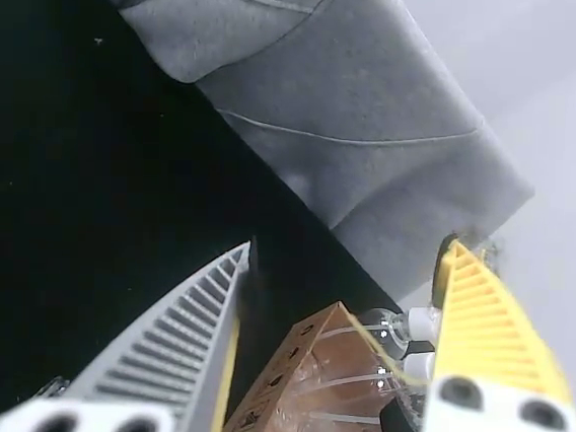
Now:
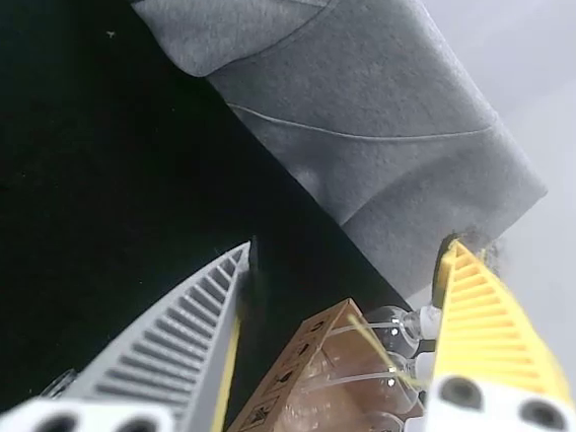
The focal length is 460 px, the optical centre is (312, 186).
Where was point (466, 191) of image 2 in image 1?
[454, 193]
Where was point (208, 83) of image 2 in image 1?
[197, 89]
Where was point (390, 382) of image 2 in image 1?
[380, 384]
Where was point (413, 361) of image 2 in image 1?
[402, 362]
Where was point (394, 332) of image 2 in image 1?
[384, 334]
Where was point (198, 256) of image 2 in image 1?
[187, 261]
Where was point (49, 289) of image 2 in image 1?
[37, 296]
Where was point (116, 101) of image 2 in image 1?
[104, 108]
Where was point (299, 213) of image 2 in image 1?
[289, 217]
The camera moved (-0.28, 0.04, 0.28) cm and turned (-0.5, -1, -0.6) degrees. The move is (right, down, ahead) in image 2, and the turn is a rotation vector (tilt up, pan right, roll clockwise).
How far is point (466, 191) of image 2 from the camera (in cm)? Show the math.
Match in image 1: (454, 193)
Lens distortion: small
Corrected for the turn = (454, 193) rotated by (0.5, 1, 0.6) degrees = (463, 191)
Shift in x = 463 - 466 = -3 px, too small to triangulate
Depth ≈ 47.3 cm
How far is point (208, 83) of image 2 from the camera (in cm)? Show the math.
Match in image 1: (197, 89)
Lens distortion: small
Corrected for the turn = (197, 89) rotated by (0.5, 1, 0.6) degrees = (206, 84)
Shift in x = 206 - 208 = -2 px, too small to triangulate
Depth ≈ 45.5 cm
